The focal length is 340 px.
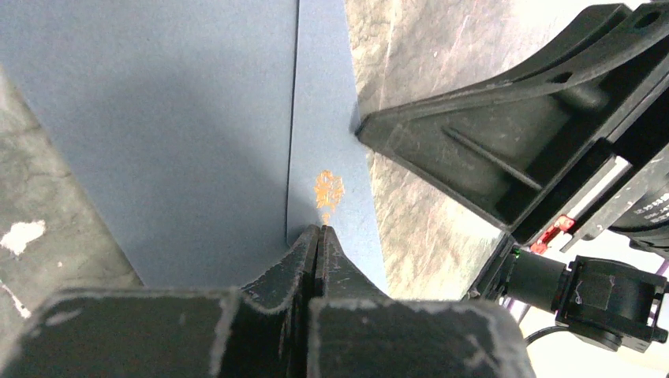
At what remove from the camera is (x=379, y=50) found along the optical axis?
0.531 ft

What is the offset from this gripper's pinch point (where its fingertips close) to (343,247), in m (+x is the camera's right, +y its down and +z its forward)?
(0.011, 0.011, 0.025)

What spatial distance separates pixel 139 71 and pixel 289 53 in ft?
0.173

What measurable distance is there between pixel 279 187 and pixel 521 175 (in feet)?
0.335

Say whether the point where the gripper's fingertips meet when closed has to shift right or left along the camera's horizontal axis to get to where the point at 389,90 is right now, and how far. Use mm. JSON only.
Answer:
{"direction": "right", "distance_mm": 35}

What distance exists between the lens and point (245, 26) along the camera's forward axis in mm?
109

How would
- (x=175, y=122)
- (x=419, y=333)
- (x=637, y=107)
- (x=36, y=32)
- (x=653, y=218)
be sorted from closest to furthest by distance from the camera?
(x=419, y=333) → (x=36, y=32) → (x=175, y=122) → (x=637, y=107) → (x=653, y=218)

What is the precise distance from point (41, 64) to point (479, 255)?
0.373m

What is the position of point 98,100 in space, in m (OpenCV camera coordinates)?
(-0.059, -0.023, 0.084)

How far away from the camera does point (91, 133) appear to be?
0.085 meters

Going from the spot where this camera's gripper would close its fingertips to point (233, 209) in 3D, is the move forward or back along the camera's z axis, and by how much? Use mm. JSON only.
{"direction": "back", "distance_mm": 28}

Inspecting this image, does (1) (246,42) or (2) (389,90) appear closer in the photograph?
(1) (246,42)

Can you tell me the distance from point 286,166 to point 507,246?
38.3 centimetres

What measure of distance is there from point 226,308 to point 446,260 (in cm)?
28.4

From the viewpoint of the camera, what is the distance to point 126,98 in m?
0.089

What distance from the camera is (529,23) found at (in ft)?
1.035

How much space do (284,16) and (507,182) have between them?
119 mm

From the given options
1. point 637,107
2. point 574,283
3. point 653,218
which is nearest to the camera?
point 637,107

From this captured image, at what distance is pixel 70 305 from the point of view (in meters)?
0.033

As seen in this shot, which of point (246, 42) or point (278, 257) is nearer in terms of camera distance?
point (246, 42)

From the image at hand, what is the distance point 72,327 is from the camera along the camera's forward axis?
0.105 ft

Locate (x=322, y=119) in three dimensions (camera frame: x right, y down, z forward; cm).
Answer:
(-0.5, -3.0, 14.3)

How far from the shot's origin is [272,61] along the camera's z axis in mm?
119

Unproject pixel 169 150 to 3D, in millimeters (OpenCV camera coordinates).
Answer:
(-49, -12, 100)

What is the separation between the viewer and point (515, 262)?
410 mm

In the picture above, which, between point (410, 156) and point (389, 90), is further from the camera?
point (389, 90)

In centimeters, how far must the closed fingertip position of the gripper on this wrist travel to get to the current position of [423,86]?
11.0
